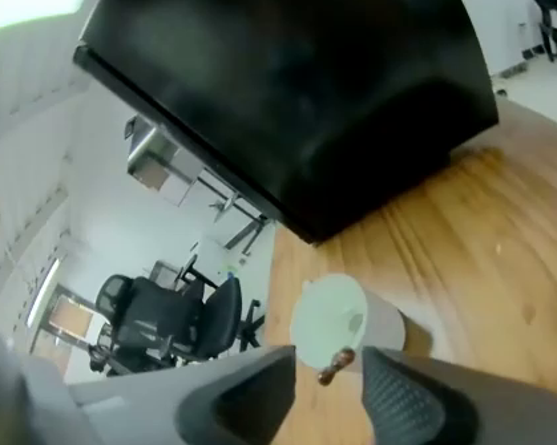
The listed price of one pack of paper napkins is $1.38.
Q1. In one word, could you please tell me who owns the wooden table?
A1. Unknown

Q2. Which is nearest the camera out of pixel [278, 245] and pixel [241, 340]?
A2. pixel [278, 245]

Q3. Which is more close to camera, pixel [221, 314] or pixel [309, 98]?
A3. pixel [309, 98]

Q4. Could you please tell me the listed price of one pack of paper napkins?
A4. The listed price of one pack of paper napkins is $1.38.

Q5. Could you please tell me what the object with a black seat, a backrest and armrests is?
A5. An office chair

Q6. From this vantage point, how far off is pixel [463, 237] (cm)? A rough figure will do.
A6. 16cm

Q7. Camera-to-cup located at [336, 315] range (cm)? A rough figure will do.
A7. 16cm

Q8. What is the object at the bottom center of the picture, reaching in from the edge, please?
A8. It is the gripper, with its two dark fingers.

